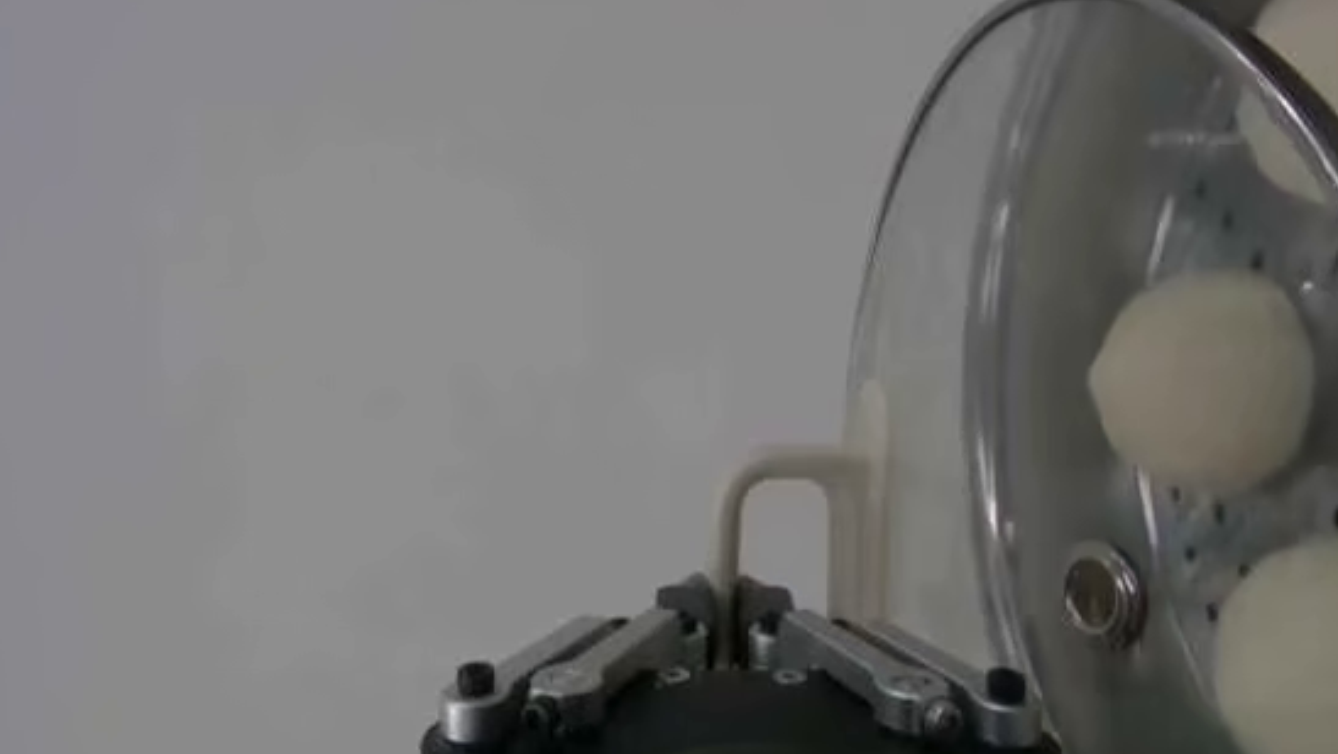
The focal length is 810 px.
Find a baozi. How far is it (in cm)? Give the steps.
Pixel: (1202, 380)
Edge pixels: (1164, 283), (1249, 488)
Size in pixels = √((1249 - 1164)² + (488 - 283)²) = 222 px
True size ≈ 6.8 cm
Depth = focal length × true size / size in pixels = 810 × 6.8 / 222 = 24.8 cm
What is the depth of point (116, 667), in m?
0.527
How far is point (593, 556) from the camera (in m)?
0.527
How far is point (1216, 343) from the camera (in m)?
0.234
